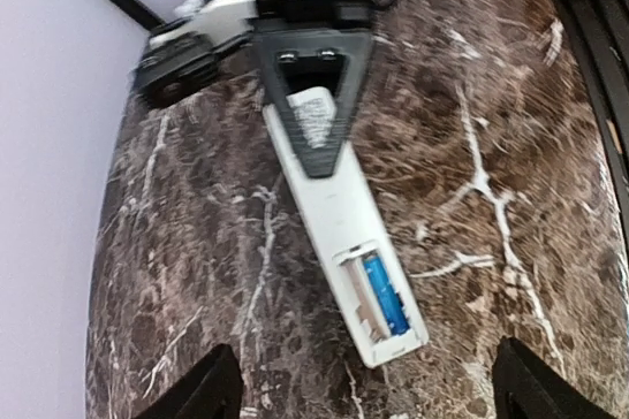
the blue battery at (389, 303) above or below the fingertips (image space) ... Above
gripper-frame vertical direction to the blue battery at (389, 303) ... Down
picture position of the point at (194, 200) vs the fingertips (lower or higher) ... Higher
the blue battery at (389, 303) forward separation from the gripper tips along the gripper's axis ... 8 centimeters
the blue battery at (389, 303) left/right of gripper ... Right
